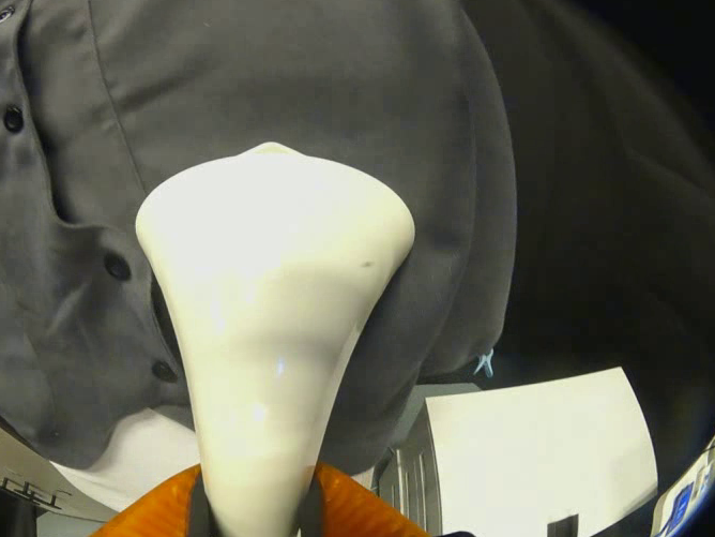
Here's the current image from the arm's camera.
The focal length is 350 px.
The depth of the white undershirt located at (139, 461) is 20.4 cm.
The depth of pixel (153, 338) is 14.6 cm.
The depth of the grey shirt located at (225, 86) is 10.7 cm.
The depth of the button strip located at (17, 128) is 8.9 cm.
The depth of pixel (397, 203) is 13.7 cm.
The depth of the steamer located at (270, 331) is 10.4 cm.
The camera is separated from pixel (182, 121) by 11.0 cm.
